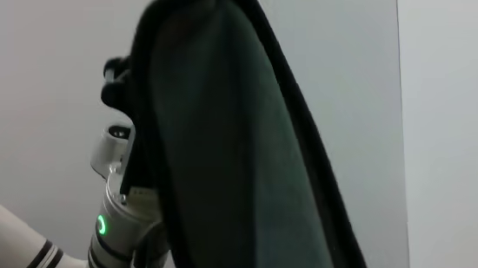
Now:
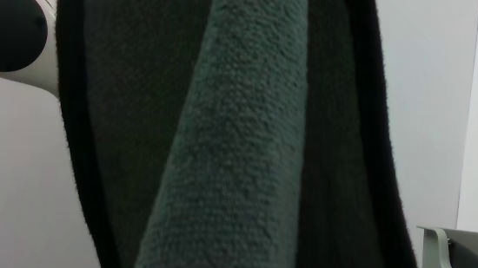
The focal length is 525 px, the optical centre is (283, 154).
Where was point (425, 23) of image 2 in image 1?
[352, 74]
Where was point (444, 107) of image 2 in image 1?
[381, 149]
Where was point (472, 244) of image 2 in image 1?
out of view
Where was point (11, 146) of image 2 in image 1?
out of view
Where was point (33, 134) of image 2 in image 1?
out of view
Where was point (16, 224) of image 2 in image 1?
out of view
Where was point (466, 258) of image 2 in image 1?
out of view
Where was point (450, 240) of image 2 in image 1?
out of view
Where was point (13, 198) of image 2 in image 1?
out of view
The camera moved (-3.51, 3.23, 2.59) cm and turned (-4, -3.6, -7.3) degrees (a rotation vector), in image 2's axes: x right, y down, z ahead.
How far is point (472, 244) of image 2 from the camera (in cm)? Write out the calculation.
Match in image 1: out of view, so can't triangulate
Depth: about 55.2 cm
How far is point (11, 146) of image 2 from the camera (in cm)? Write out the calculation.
Match in image 1: out of view, so can't triangulate
Depth: about 68.5 cm
